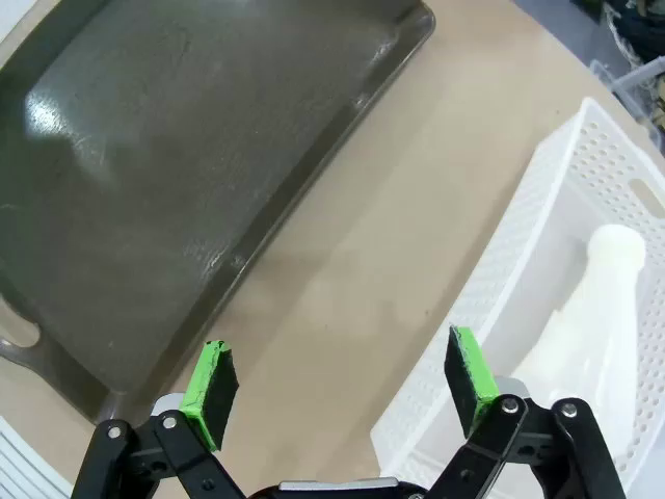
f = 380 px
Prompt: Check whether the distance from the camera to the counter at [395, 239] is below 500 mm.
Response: yes

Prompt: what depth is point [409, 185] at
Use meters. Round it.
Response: 0.26

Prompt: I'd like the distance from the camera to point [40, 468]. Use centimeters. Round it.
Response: 20

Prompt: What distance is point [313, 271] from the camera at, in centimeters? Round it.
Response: 25

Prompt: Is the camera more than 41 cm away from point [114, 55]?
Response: no

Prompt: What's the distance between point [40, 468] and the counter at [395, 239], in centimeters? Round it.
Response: 34

